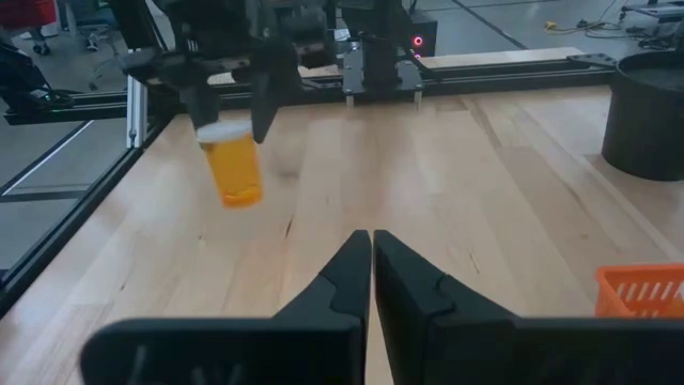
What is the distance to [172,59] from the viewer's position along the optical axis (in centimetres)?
30.0

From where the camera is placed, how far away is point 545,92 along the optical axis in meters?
0.525

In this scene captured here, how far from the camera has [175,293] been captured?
287 millimetres

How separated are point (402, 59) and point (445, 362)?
1.871 feet

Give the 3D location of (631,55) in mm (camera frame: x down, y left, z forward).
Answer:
(-144, -306, 363)

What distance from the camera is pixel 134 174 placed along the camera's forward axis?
1.419ft

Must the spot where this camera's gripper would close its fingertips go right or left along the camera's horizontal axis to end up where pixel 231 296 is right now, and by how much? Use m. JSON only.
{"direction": "left", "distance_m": 0.100}

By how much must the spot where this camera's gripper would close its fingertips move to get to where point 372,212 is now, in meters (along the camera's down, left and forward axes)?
(0.002, -0.020, 0.239)

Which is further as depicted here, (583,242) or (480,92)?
(480,92)

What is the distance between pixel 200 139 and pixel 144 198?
166 mm

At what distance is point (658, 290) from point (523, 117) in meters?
0.311

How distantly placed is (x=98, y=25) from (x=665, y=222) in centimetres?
460.5

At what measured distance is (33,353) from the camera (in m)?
0.254

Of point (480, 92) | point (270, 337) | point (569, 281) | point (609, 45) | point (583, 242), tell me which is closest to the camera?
point (270, 337)

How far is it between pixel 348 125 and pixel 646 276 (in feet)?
1.188

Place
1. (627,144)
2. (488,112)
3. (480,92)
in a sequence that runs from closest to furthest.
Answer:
(627,144) → (488,112) → (480,92)

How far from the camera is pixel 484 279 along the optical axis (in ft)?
0.904

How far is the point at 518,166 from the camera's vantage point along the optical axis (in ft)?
1.274

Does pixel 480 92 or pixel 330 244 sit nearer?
pixel 330 244

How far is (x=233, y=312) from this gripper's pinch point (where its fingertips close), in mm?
200

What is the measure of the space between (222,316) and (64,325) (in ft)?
0.416

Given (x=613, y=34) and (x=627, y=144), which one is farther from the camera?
(x=613, y=34)

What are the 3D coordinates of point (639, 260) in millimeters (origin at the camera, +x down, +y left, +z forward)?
(56, -241, 278)

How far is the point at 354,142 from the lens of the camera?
45.4 centimetres

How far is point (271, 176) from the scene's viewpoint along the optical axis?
40.7 centimetres

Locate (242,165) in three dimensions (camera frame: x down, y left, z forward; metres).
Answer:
(-0.022, 0.084, 0.294)

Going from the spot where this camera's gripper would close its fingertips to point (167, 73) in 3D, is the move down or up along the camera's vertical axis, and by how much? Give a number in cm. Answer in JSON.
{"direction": "up", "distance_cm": 12.3}
